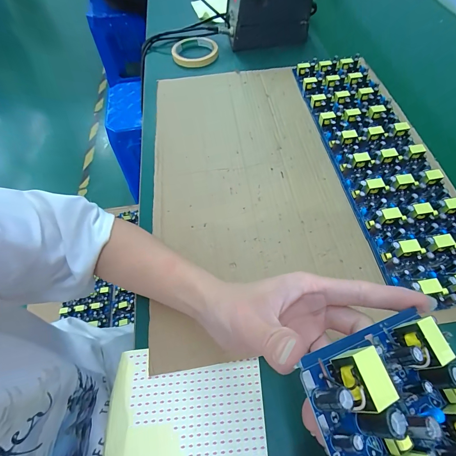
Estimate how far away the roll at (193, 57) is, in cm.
55.0
